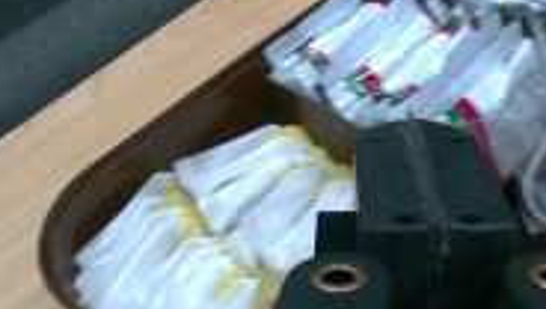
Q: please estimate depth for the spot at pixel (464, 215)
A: 8.8 cm
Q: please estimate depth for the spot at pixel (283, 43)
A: 30.0 cm
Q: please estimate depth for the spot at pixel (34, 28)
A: 179.0 cm
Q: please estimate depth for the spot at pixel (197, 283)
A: 24.9 cm
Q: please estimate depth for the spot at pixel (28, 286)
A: 31.0 cm
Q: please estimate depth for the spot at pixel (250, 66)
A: 29.6 cm
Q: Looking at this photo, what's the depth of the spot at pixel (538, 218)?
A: 20.7 cm
